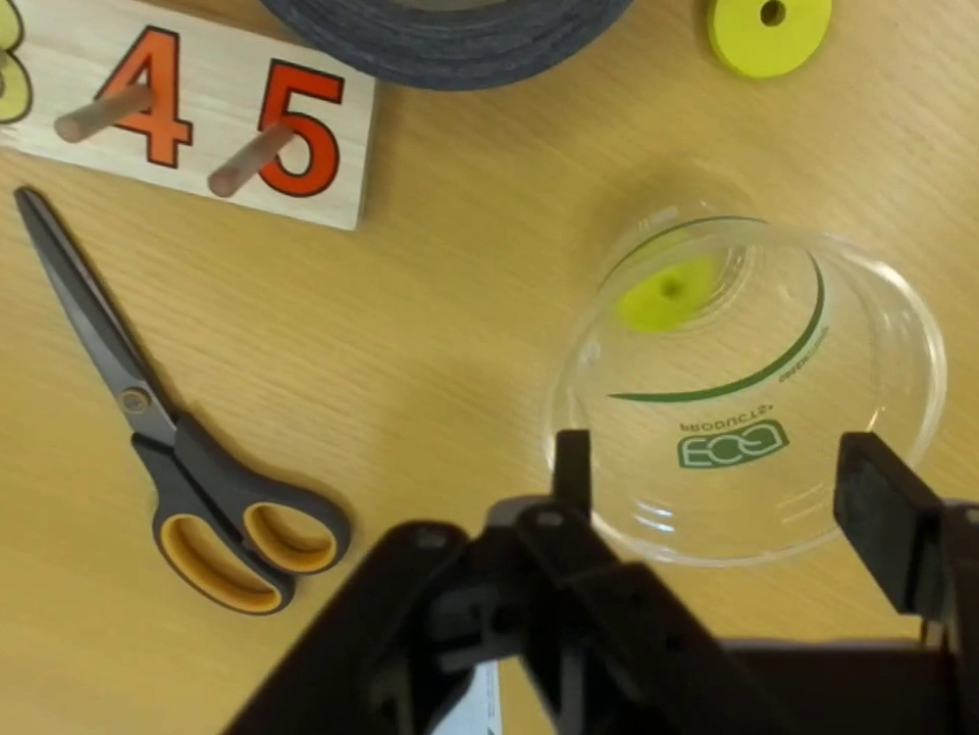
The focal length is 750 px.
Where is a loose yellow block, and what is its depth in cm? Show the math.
Position in the image: (763, 52)
Edge pixels: (709, 39), (823, 39)
Size in the image = 823 - 709 = 114 px
Actual size: about 3.4 cm
Distance from the camera = focal length * actual size / size in the image = 750 * 3.4 / 114 = 22.4 cm
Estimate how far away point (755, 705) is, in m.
0.075
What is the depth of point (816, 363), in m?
0.282
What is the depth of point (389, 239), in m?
0.262
